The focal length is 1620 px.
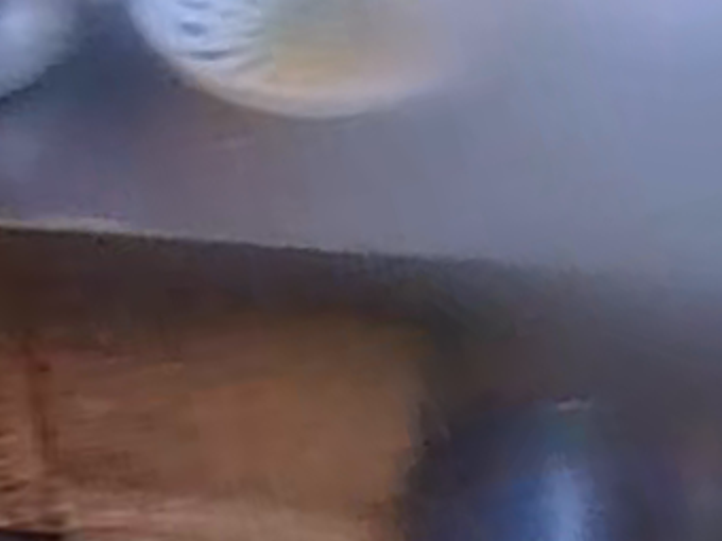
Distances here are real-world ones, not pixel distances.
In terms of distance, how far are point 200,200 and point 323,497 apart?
39.3 cm

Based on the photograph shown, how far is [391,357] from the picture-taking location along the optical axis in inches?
47.17

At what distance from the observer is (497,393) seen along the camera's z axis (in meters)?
1.22

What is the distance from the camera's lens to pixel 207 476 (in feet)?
4.26

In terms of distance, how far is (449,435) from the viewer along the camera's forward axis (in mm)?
1249

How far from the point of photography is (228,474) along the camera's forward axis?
4.237 feet

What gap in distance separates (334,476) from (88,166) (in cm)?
40.4

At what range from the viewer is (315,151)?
933 millimetres

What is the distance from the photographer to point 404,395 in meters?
1.22

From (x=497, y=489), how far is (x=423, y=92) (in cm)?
45.4

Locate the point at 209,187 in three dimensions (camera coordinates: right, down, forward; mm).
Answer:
(-90, -50, 968)

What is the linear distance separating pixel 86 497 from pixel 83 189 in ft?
1.38

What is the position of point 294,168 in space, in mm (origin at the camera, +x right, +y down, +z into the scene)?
(-39, -60, 949)

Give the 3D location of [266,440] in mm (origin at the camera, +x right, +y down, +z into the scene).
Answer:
(-72, 129, 1264)

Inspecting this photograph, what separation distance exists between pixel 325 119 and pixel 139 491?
1.658ft

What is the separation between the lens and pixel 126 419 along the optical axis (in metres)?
1.27

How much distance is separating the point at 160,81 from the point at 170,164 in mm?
67

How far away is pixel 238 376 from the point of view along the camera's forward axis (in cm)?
121.5
